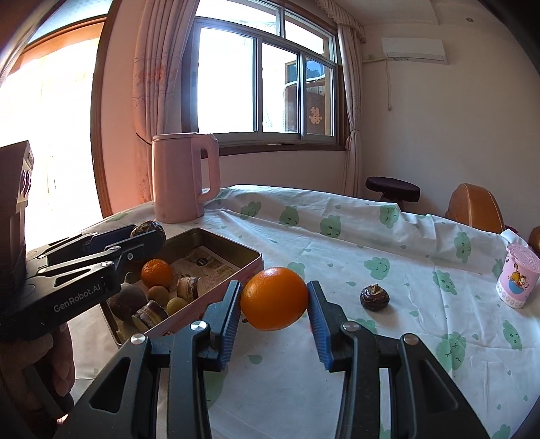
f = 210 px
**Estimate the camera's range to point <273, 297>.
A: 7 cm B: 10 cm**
B

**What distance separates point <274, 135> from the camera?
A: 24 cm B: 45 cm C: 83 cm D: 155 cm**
D

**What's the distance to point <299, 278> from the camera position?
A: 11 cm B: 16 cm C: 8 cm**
A

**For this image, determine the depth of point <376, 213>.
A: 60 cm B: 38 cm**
B

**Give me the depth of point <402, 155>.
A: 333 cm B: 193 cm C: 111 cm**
B

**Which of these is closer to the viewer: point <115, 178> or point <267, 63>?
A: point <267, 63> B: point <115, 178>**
B

